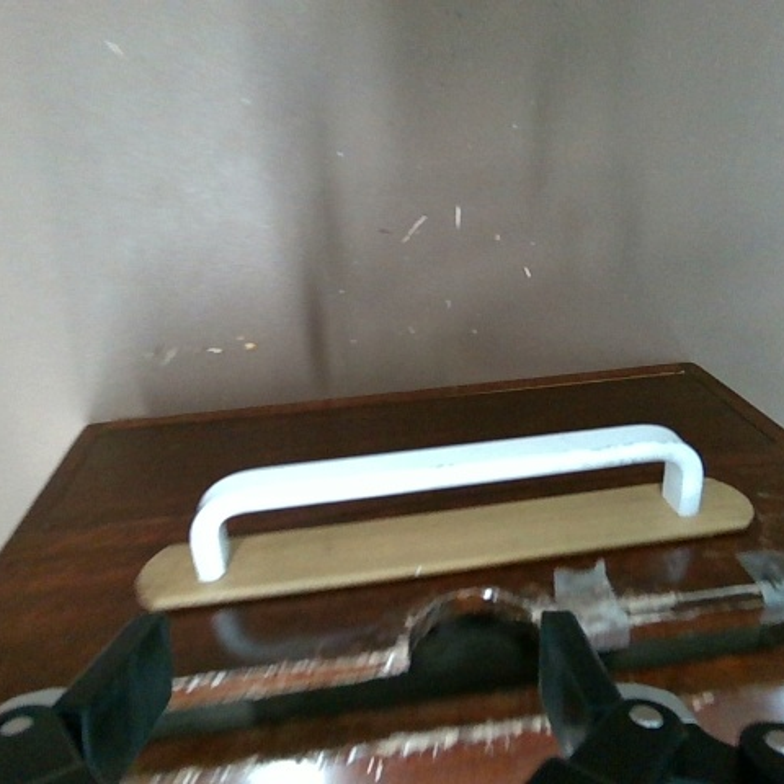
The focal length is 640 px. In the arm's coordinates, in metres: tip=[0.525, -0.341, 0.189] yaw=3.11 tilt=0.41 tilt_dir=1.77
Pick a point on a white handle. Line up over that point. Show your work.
White handle: pixel (448, 479)
Where the gripper would land: (335, 344)
Error right in the picture ≈ 0.033 m
Error up in the picture ≈ 0.015 m (measured parallel to the ground, though from here the point appears below the landing spot)
Picture right, in the arm's axes = (cos(yaw), sin(yaw)) = (cos(3.11), sin(3.11)) = (-1.000, 0.032)
Picture up, in the arm's axes = (-sin(yaw), cos(yaw)) = (-0.032, -1.000)
Move = error right · picture right + error up · picture up = 0.033 · (-1.000, 0.032) + 0.015 · (-0.032, -1.000) = (-0.033, -0.014) m
Target = tip + move = (0.525, -0.341) + (-0.033, -0.014) = (0.492, -0.355) m
Length of the move = √((-0.033)² + (-0.014)²) = 0.036 m
Lined up before moving (within 0.02 m)? 0.036 ≥ 0.02, so no
